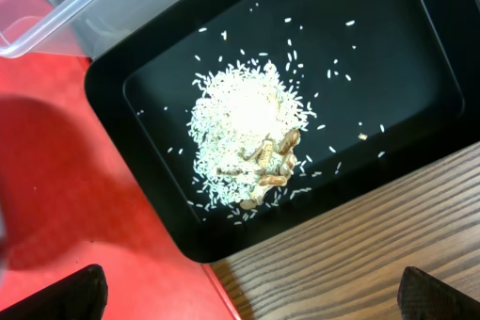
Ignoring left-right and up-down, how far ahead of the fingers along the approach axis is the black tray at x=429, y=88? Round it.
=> 17 centimetres.
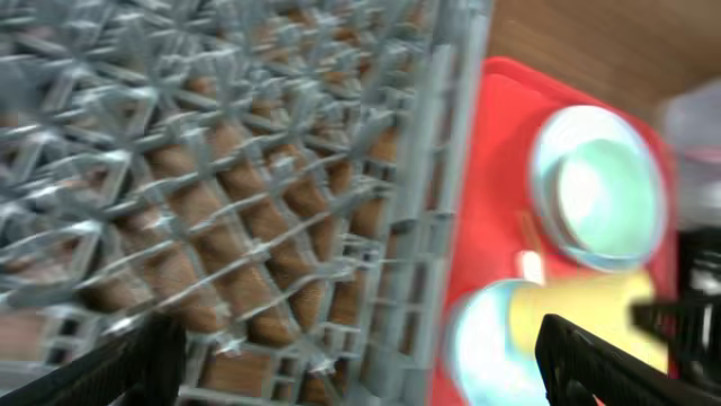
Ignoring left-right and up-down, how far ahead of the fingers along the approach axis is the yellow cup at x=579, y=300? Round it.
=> 13 centimetres.
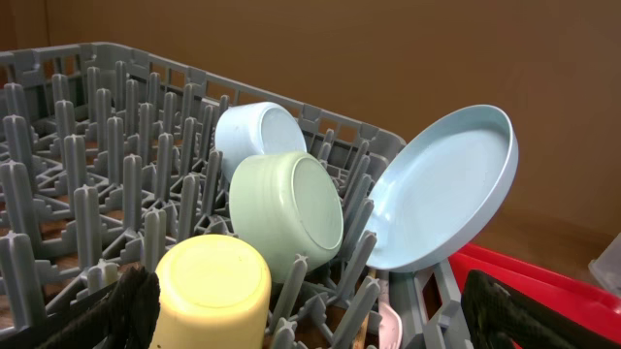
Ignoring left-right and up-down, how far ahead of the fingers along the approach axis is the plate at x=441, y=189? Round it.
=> 20 centimetres.
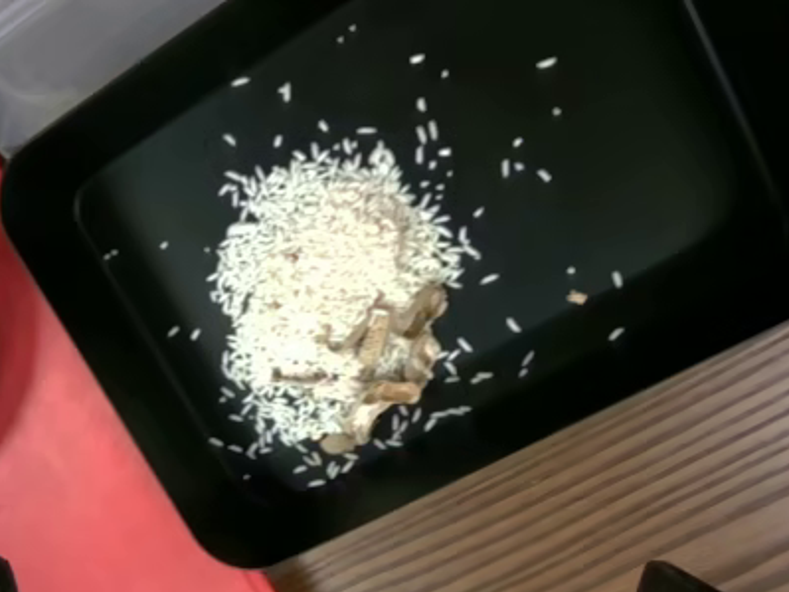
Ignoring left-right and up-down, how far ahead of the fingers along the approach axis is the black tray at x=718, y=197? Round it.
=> 17 centimetres.
